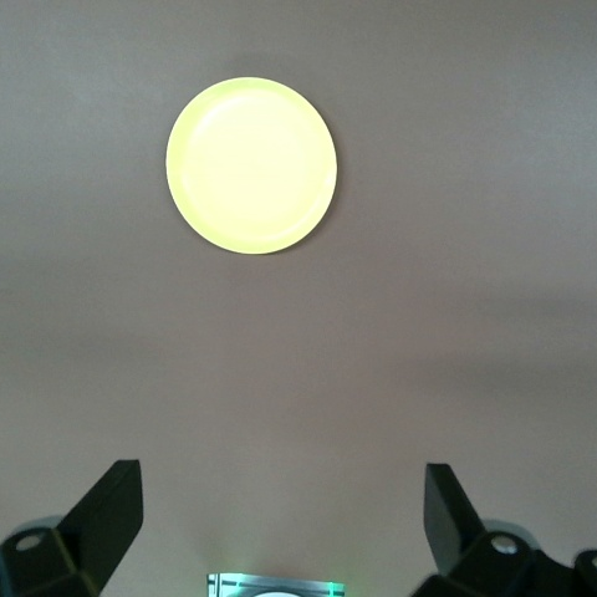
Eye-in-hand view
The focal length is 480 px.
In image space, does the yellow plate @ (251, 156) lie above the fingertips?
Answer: yes
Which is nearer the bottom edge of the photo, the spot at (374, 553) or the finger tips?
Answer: the spot at (374, 553)
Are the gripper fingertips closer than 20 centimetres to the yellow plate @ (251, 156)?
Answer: no
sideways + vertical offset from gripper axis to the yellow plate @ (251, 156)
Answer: left by 6.1 centimetres and up by 17.5 centimetres
